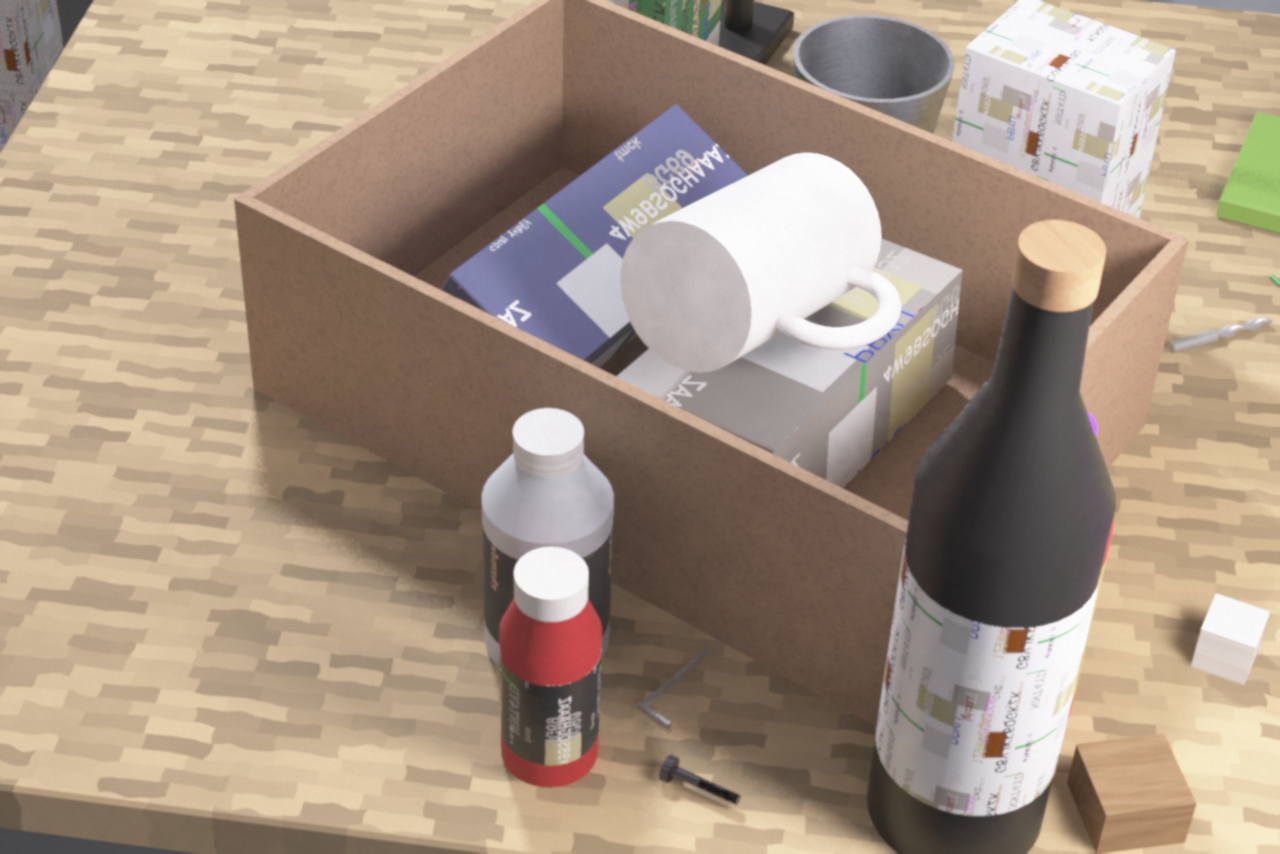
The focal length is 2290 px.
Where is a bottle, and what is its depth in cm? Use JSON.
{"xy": [550, 671], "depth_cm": 93.9}
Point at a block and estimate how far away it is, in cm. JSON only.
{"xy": [1230, 639], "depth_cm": 103.3}
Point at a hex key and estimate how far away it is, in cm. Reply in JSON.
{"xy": [665, 687], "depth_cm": 102.9}
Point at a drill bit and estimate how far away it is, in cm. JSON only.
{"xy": [1214, 335], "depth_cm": 122.9}
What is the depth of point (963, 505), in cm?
83.9
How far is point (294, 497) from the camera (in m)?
1.12
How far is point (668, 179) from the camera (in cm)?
119.2
